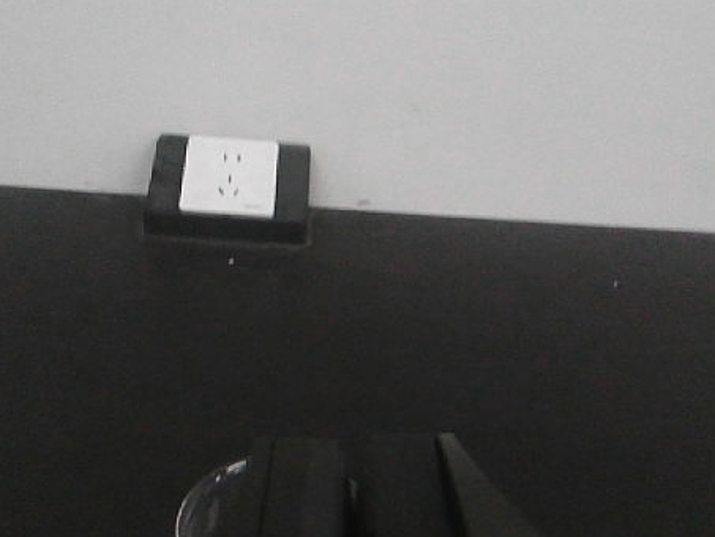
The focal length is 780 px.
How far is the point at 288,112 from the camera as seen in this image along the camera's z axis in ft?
2.498

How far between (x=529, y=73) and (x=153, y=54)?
13.87 inches

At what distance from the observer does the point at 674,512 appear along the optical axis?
18.12 inches

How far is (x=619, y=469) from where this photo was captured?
48.9cm

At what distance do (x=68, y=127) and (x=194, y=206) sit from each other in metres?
0.160

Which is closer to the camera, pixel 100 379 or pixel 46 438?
pixel 46 438

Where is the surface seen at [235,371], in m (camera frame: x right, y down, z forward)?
(-0.085, 0.073, 0.543)

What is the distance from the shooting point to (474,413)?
525mm

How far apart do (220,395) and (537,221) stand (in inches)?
17.14

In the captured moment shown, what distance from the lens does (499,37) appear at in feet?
2.400

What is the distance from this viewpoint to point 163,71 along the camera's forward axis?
738 millimetres

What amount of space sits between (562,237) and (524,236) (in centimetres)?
3.9

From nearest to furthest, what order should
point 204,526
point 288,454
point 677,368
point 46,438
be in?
point 288,454 → point 204,526 → point 46,438 → point 677,368

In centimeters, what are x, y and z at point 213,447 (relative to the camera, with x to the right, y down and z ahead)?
(-8.7, 10.9, 47.3)

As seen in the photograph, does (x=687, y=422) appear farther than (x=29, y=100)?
No

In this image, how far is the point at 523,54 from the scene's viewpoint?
0.739 metres

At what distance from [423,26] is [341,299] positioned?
0.271 meters

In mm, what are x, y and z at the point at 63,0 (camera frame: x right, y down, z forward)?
(-262, -239, 705)

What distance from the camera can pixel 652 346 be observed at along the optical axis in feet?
2.046

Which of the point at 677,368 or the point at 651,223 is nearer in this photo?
the point at 677,368

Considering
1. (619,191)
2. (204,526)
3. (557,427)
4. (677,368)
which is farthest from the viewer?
(619,191)

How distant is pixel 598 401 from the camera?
551mm

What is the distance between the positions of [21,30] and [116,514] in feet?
1.607
